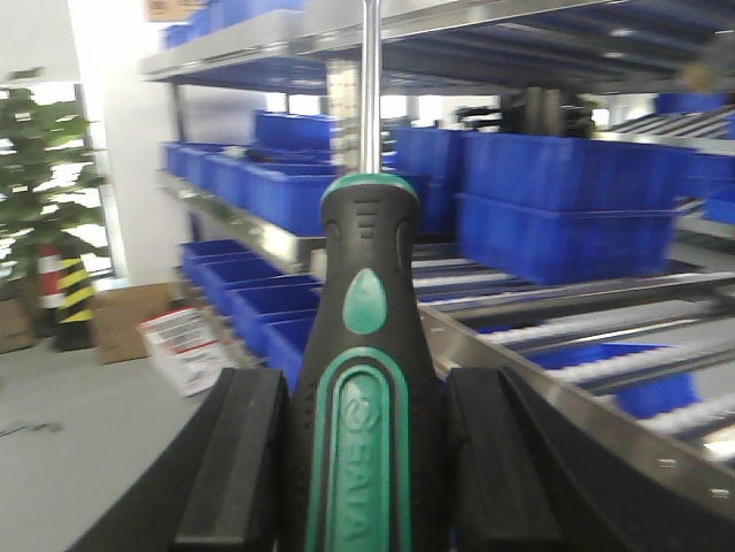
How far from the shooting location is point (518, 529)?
7.9 centimetres

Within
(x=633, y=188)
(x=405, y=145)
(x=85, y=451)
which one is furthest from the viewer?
(x=85, y=451)

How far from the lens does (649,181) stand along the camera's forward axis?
133.5cm

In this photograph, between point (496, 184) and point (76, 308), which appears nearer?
point (496, 184)

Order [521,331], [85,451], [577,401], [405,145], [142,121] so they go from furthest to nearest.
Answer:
[142,121] → [85,451] → [405,145] → [521,331] → [577,401]

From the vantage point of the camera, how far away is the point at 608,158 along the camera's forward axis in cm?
124.4

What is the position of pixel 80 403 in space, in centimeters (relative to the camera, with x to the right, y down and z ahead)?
(-125.0, 63.7, 252.3)

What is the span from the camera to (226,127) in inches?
122.84

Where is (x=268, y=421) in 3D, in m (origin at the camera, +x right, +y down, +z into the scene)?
(-0.017, 0.028, 0.099)

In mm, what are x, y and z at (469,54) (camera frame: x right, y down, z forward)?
(212, -418, 1177)

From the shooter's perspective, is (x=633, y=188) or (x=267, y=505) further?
(x=633, y=188)

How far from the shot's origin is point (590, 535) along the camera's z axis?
0.242ft

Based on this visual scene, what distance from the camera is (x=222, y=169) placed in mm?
1967

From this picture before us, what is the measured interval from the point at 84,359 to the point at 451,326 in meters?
2.629

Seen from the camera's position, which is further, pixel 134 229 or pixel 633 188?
pixel 134 229

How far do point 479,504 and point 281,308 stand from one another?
2.335 m

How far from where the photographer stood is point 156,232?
10.275ft

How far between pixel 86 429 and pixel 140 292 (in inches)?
32.94

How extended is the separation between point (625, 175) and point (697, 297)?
307mm

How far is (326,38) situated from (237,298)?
1256 millimetres

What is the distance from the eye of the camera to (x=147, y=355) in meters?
2.948

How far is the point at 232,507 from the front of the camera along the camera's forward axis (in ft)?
0.258

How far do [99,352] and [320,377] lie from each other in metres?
3.102
